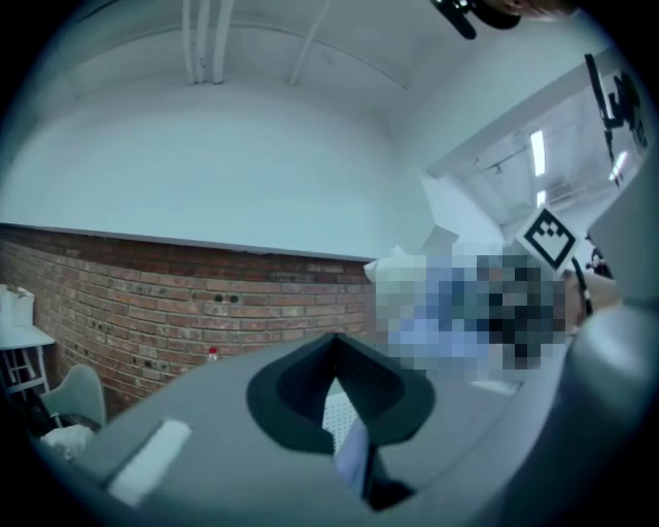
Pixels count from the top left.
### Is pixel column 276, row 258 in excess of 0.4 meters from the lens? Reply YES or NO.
YES

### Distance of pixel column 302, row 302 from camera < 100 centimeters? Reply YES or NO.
YES

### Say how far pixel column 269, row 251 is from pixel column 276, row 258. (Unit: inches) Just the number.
3.5

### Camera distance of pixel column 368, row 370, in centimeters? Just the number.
7.0

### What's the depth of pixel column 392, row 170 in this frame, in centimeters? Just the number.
119.6

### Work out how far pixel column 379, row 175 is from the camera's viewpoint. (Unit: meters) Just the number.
1.084

